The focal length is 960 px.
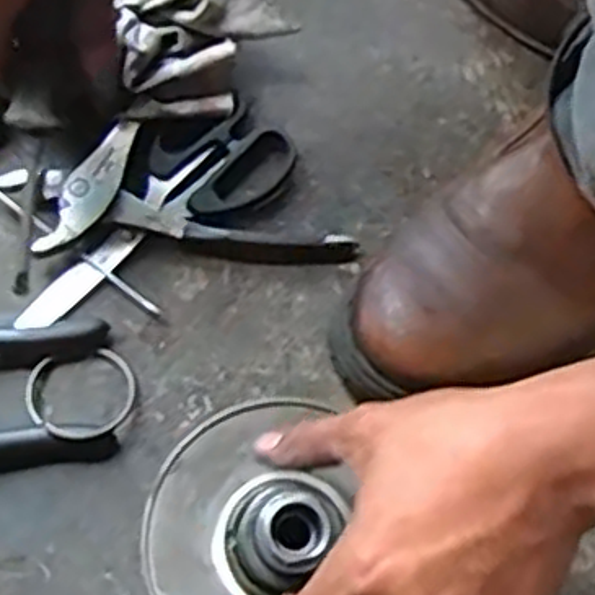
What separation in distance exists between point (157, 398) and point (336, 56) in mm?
235

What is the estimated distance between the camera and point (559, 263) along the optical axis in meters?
0.476

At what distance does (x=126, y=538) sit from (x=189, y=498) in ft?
0.145

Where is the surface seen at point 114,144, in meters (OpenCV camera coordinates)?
(-0.102, -0.086, 0.532)

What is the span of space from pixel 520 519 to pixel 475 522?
0.054ft

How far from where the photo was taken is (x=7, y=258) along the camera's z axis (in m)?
0.522

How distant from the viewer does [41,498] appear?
0.483 metres

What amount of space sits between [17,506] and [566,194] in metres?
0.313

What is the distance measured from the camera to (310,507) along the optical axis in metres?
0.416

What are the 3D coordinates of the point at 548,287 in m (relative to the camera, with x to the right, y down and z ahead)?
(0.121, -0.005, 0.476)

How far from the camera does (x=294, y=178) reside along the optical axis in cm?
55.2

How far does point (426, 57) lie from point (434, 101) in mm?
30

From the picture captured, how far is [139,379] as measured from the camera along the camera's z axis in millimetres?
506

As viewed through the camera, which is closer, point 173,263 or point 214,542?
point 214,542

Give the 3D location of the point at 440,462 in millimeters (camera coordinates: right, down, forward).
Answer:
(53, 61, 365)

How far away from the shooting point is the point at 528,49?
0.597m

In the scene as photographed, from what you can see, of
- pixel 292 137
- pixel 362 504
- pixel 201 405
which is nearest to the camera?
pixel 362 504

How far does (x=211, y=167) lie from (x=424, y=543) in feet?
0.878

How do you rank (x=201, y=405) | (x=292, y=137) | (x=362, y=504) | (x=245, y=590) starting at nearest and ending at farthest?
(x=362, y=504) < (x=245, y=590) < (x=201, y=405) < (x=292, y=137)

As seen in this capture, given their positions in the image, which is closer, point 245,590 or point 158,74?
point 245,590

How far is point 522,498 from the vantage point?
0.354 m

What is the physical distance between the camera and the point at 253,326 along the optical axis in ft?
1.718
